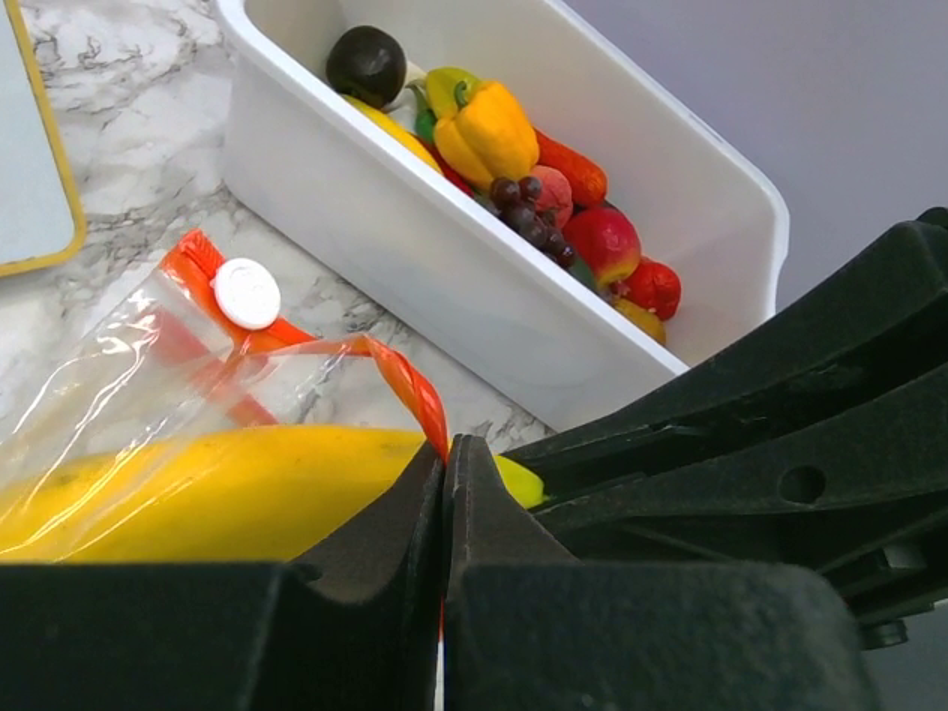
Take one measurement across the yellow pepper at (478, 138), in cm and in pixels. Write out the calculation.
Actual size ~ 7.5 cm
Edge pixels: (446, 160), (521, 110)
Size in pixels = sqrt((521 - 446)**2 + (160 - 110)**2) = 90 px
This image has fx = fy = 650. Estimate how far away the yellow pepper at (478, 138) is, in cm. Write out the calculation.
Distance = focal length * actual size / size in pixels = 650 * 7.5 / 90 = 54.2 cm
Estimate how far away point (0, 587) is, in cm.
3.3
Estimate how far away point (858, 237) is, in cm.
61.4
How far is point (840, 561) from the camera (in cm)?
14.7
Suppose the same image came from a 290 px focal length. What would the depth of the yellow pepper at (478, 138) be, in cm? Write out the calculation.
Distance = focal length * actual size / size in pixels = 290 * 7.5 / 90 = 24.2 cm
